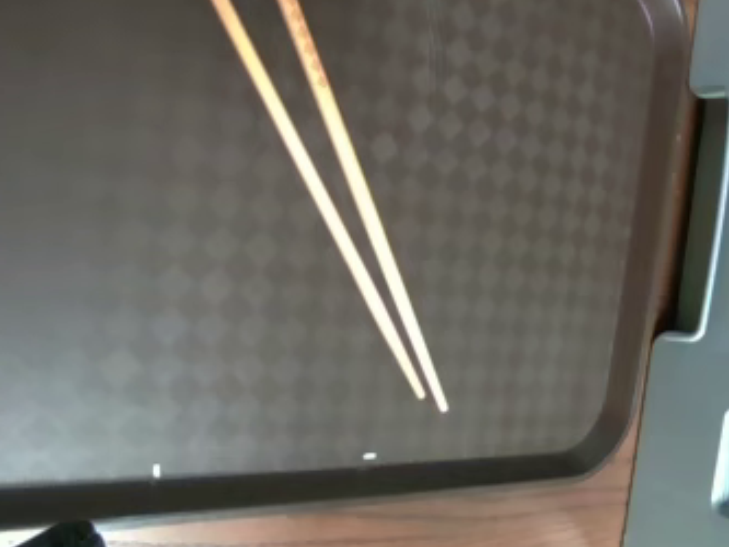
Q1. Please verify whether the lens is less than 20 centimeters from the point at <649, 163>. Write 1 for yes and 0 for no.
A1. 0

Q2. What depth does the camera see the point at <399, 125> at?
A2. 33.9 centimeters.

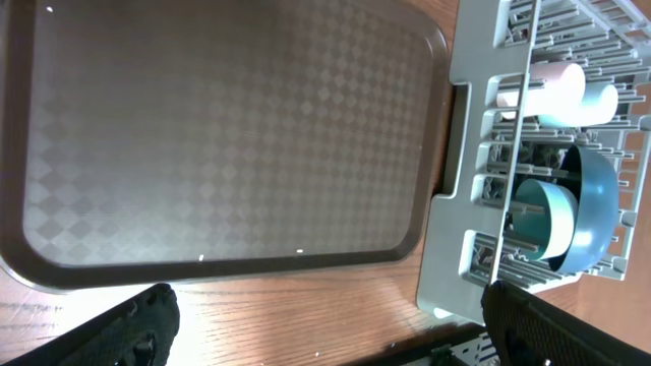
Q3. Please verify whether the lens is less than 31 centimeters from the point at <467, 131>. Write 1 for yes and 0 for no.
A3. 0

Q4. What depth does the camera see the point at <513, 83> at?
A4. 38.0 centimeters.

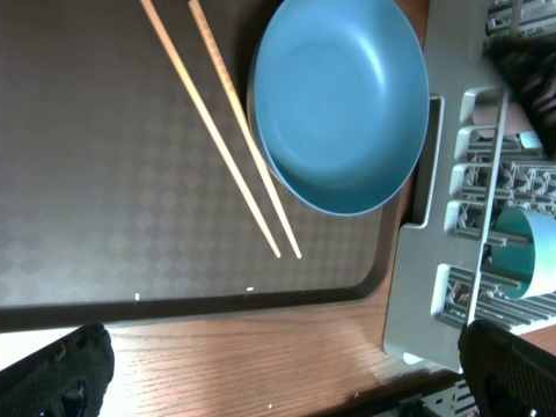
Q5. Please verify whether the lens is less than 10 centimeters from the point at <492, 342>. Write 1 for yes and 0 for no.
A5. 1

Q6. What depth does the camera see the point at <306, 352> at?
A6. 40.0 centimeters.

